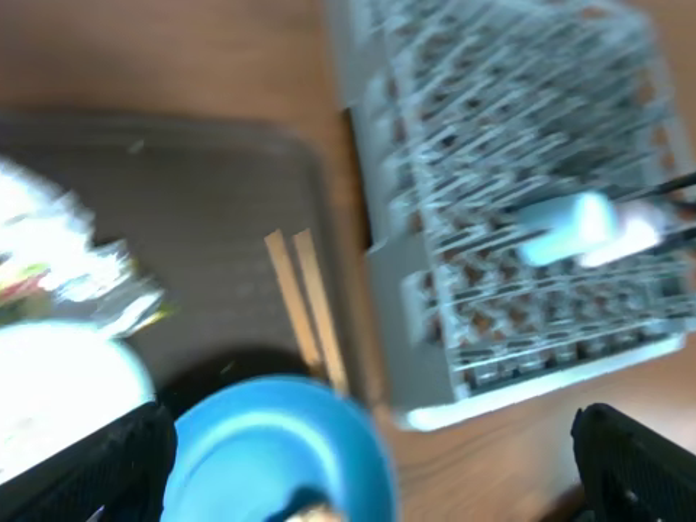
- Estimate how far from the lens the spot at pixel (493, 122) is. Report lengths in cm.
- 57.9cm
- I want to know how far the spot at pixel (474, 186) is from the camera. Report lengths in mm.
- 536mm
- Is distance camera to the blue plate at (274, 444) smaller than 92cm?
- yes
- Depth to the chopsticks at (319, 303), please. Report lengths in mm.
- 426mm
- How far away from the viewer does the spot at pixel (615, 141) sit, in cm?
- 66.2cm
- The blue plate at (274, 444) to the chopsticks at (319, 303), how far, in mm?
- 122mm
